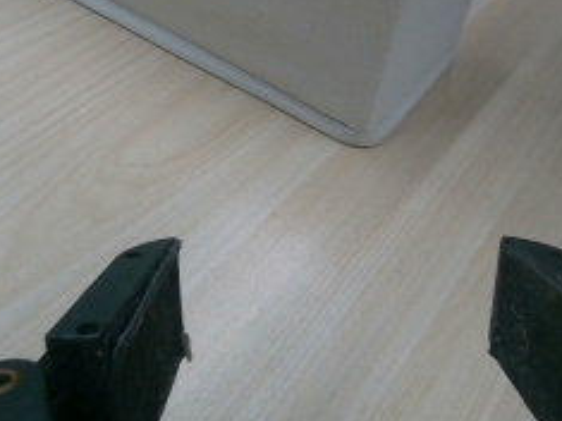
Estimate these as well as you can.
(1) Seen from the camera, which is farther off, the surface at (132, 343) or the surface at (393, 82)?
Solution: The surface at (393, 82)
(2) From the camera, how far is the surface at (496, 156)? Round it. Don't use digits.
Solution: Twenty-six centimetres
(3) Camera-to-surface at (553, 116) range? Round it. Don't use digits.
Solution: Twenty-eight centimetres
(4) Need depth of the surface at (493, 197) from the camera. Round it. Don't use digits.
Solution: Twenty-four centimetres
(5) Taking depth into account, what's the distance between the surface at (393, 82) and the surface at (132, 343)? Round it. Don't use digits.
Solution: Nineteen centimetres
